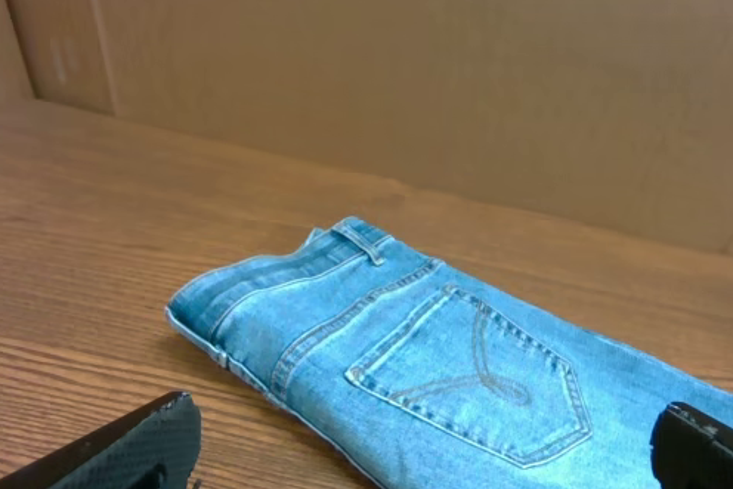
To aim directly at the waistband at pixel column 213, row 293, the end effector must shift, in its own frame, down.
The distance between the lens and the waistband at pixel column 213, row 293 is 29.9 centimeters.
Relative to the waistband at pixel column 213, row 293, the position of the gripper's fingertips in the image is lower.
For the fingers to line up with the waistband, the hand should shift 13.6 centimeters left.
